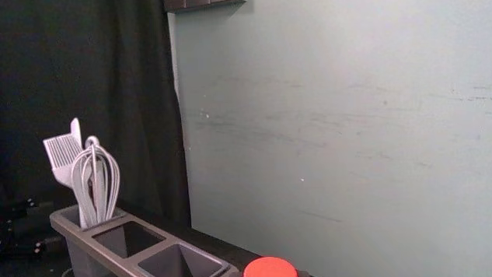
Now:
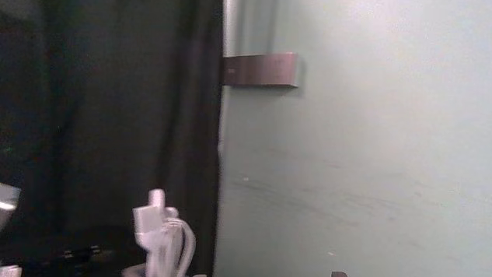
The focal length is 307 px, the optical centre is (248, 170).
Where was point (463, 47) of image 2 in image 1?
out of view
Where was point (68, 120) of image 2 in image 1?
out of view
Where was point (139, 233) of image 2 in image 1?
[52, 168]
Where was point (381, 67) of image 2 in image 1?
out of view
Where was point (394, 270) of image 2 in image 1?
[366, 185]
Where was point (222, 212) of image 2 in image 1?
[189, 155]
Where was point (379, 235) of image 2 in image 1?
[349, 152]
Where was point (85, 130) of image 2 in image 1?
[10, 80]
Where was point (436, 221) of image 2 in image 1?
[404, 128]
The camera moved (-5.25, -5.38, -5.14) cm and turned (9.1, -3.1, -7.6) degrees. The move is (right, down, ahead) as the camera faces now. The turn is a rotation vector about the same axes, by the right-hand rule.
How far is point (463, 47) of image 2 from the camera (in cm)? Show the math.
In image 1: out of view, so can't triangulate
Estimated depth ≈ 61.0 cm
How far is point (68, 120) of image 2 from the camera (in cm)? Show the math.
In image 1: out of view, so can't triangulate
Estimated depth ≈ 78.9 cm
